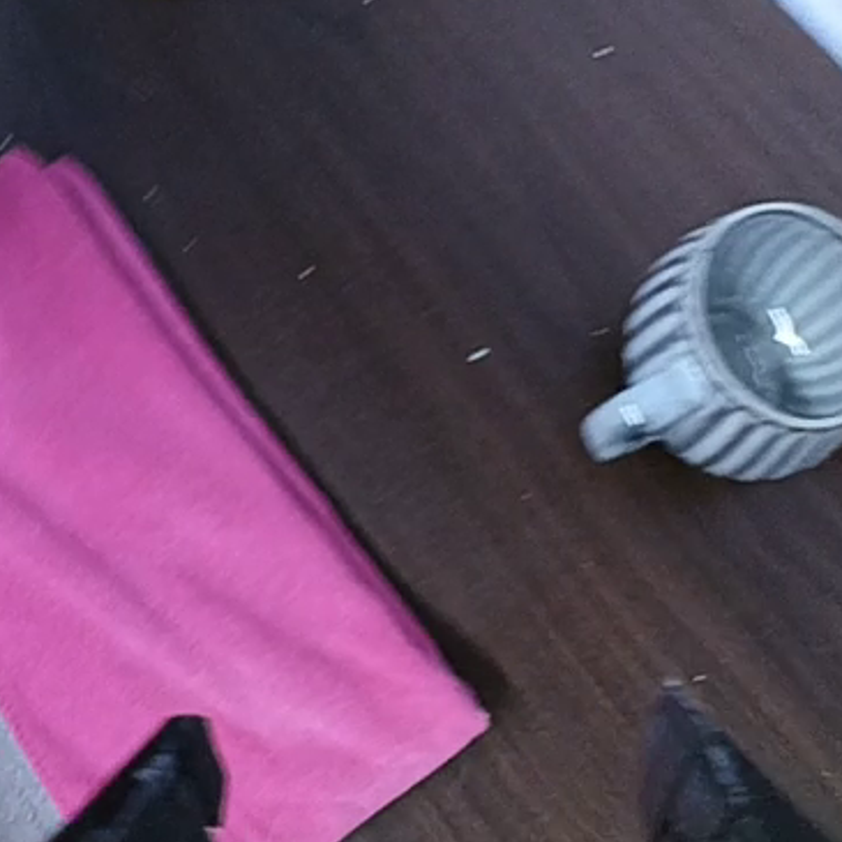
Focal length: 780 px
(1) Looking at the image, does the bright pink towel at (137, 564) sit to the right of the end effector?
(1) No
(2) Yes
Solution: 1
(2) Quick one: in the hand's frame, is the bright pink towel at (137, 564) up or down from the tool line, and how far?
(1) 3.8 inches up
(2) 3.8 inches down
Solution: 2
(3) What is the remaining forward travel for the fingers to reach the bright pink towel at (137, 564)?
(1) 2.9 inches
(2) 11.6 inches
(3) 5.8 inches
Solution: 3
